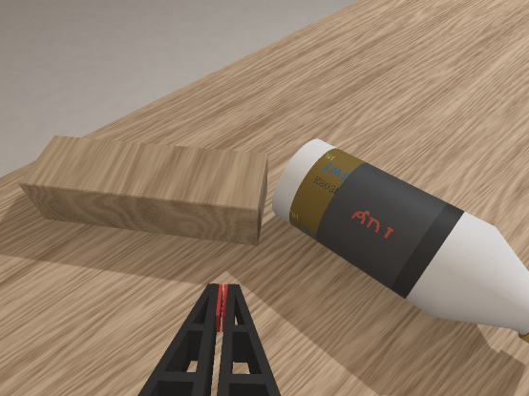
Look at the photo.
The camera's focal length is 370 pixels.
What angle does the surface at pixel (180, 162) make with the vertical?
90 deg.
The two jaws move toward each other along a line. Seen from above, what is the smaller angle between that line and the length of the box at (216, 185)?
9 deg.
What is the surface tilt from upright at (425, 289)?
16 deg.
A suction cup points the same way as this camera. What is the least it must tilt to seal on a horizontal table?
40 deg.
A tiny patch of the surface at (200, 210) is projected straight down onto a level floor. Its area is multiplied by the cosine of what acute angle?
90 deg.
